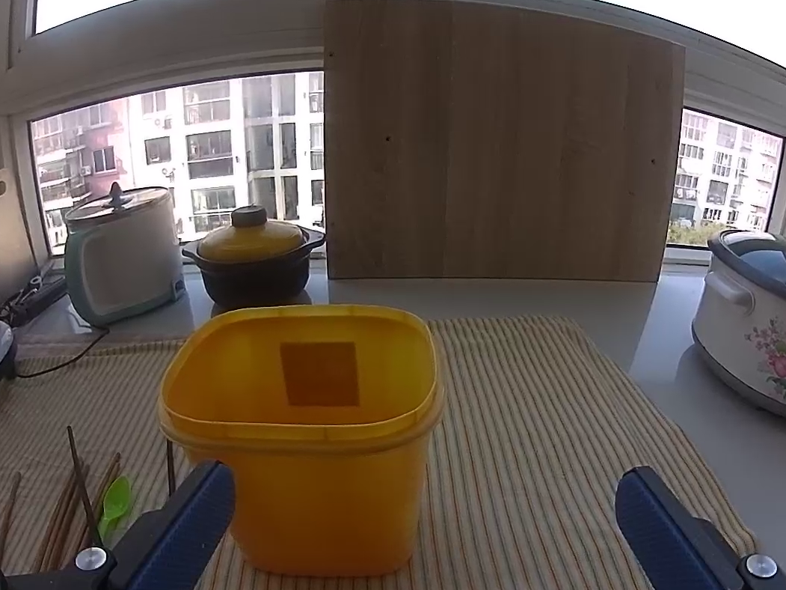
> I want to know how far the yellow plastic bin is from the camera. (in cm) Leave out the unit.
31.6
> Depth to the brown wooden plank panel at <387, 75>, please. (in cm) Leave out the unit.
56.0
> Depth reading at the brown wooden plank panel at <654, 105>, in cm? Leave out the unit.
59.6
